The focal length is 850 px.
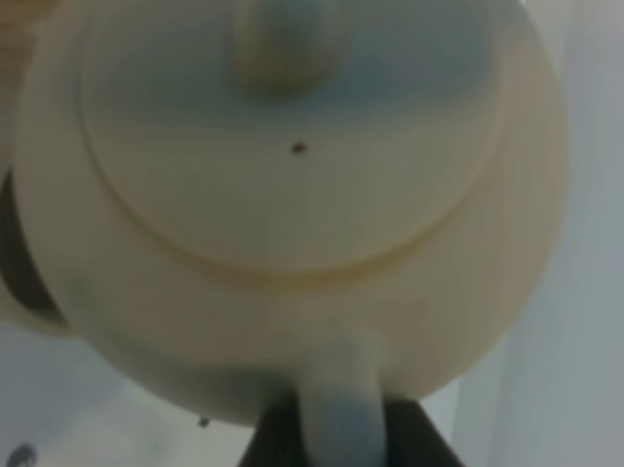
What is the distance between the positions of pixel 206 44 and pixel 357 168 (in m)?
0.027

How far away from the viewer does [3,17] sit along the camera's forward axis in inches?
8.05

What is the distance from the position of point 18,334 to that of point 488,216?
0.171m

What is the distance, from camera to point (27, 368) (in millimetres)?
250

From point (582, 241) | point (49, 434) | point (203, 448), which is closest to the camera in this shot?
point (49, 434)

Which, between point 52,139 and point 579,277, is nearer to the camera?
point 52,139

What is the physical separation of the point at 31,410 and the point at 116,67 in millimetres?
169

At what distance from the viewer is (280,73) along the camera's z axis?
111mm

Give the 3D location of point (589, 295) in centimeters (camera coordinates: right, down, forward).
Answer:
(15.4, 3.4, 47.5)

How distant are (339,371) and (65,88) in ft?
0.178

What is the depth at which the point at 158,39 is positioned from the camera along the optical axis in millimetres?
115

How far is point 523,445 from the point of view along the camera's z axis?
1.675 feet

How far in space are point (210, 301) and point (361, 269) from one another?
0.020 metres

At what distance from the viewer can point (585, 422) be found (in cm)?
48.7

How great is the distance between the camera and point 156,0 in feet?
0.386

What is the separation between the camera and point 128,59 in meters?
0.115

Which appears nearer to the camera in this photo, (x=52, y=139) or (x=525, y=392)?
(x=52, y=139)

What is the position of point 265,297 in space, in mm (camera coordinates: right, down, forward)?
(-6, 8, 109)

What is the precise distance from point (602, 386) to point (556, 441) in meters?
0.045

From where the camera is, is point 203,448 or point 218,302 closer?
point 218,302

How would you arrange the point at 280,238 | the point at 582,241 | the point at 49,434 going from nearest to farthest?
1. the point at 280,238
2. the point at 49,434
3. the point at 582,241

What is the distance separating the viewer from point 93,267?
0.115 meters

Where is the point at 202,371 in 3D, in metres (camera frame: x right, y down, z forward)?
(-0.015, 0.018, 0.113)
